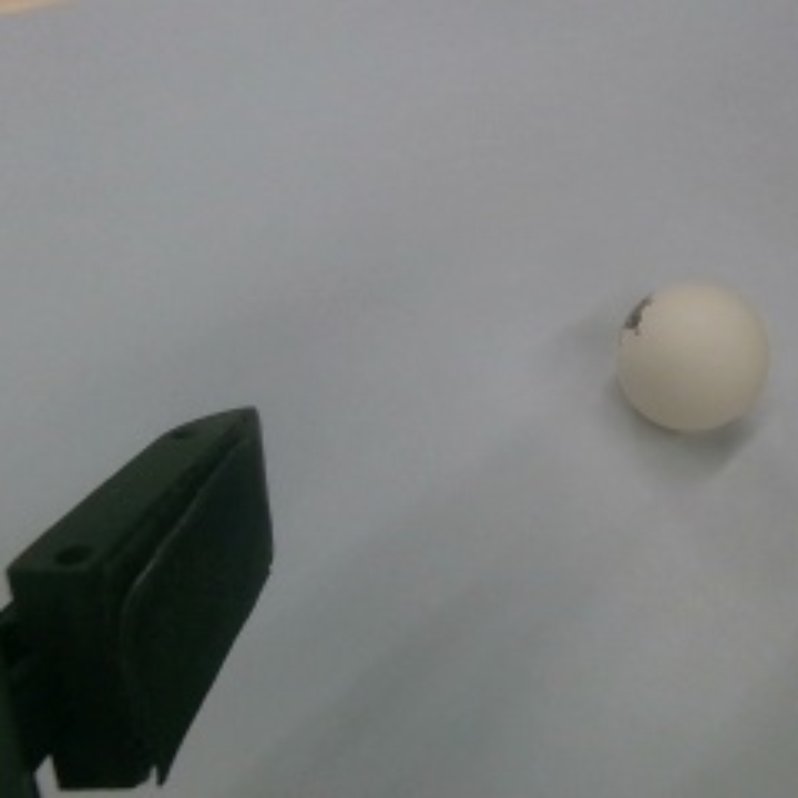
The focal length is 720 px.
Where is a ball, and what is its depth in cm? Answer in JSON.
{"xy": [693, 354], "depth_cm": 17.9}
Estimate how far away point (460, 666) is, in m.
0.159
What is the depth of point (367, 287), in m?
0.221
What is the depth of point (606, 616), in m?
0.170
